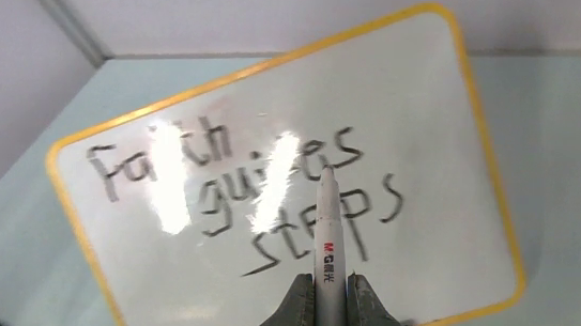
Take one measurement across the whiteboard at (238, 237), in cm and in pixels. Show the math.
Real size ~ 29.4 cm
Edge pixels: (102, 287), (490, 146)
Size in the image = sqrt((490 - 102)**2 + (287 - 146)**2) = 413 px
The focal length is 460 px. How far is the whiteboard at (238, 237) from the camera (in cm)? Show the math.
Depth = focal length * real size / size in the image = 460 * 29.4 / 413 = 32.7 cm
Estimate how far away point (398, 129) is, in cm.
29.6
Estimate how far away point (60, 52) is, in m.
0.770
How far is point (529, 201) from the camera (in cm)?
38.9
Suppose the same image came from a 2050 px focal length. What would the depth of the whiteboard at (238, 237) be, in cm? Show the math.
Depth = focal length * real size / size in the image = 2050 * 29.4 / 413 = 145.9 cm
